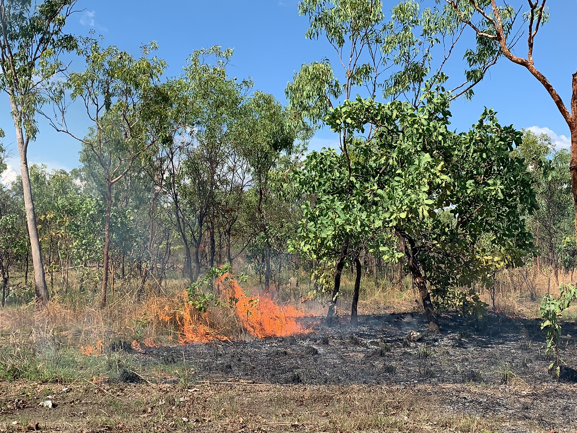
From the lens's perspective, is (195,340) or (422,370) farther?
(195,340)

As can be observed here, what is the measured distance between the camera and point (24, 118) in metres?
13.4

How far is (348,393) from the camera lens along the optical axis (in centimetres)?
681

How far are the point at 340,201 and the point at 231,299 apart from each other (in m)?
3.17

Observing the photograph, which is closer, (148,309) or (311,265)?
(148,309)

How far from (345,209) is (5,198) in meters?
19.2

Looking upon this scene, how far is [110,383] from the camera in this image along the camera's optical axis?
23.6ft

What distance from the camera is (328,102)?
37.6 ft

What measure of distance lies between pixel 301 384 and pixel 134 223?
1392 centimetres

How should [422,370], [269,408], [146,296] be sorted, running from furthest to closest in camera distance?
[146,296] > [422,370] > [269,408]

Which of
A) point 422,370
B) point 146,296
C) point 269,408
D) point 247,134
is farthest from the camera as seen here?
point 247,134

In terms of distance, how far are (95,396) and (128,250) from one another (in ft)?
42.1

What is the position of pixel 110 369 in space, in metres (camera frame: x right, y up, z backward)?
(-2.74, -2.36, -7.74)

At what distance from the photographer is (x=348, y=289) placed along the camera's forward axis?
645 inches

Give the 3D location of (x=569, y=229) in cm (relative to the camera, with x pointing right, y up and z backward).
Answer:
(1111, -51, -1968)

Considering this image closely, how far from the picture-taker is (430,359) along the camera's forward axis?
28.8 feet

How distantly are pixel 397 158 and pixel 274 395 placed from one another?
4972mm

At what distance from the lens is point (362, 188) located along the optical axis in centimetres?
982

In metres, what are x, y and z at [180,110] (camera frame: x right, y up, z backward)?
(-3.24, 3.18, -15.07)

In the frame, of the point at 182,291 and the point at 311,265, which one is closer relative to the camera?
the point at 182,291

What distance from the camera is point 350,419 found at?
5693 millimetres

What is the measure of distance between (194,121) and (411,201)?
912 cm

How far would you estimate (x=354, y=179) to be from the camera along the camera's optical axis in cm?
1005
